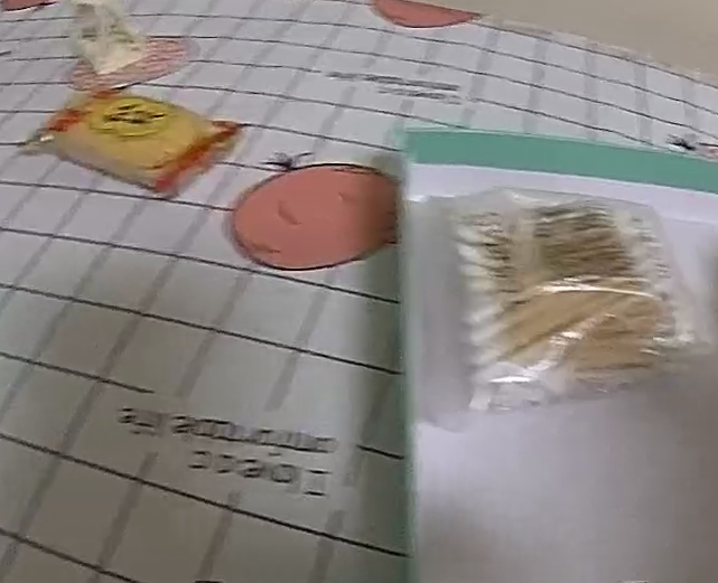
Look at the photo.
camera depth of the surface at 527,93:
343 mm
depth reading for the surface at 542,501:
182 mm
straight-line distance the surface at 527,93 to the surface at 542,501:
232 mm
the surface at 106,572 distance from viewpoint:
169 mm
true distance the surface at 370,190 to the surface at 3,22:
343 mm
